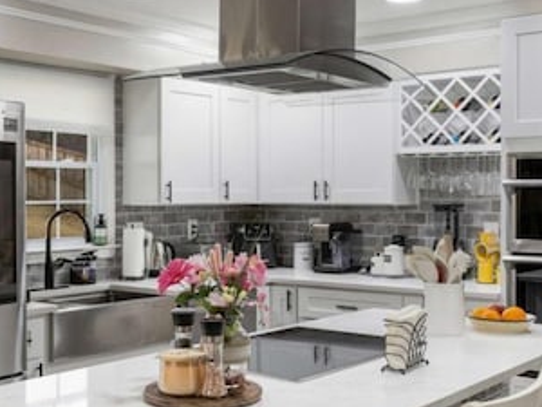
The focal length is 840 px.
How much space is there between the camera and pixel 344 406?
203 centimetres

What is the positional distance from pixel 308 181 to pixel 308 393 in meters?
3.38

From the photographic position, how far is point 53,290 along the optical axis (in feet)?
14.7

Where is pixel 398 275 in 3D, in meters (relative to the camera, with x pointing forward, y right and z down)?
(5.15, 0.77, 0.44)

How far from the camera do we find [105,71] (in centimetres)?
500

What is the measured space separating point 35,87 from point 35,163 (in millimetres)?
425

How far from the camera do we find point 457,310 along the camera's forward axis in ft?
9.99

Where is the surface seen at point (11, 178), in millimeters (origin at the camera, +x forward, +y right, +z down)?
(3368, -1050, -102)

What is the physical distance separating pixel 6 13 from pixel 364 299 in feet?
8.09

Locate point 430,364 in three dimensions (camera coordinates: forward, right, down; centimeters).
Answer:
(253, 47, 48)

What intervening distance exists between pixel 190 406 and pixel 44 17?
2982mm

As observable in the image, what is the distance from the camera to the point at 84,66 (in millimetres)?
4799

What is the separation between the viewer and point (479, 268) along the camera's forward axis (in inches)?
193

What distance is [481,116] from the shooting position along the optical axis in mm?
4834

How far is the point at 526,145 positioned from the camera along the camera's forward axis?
4.35m

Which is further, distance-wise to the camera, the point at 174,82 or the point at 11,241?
the point at 174,82

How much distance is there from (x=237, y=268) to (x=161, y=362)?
32 cm

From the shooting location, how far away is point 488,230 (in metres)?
5.01

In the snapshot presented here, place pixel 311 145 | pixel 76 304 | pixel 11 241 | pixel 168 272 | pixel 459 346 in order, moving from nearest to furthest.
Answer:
pixel 168 272
pixel 459 346
pixel 11 241
pixel 76 304
pixel 311 145

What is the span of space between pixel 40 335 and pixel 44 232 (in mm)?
1073

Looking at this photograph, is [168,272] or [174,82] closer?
[168,272]

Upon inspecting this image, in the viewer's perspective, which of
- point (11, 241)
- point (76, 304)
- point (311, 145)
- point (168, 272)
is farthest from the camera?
point (311, 145)

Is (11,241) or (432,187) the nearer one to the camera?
(11,241)
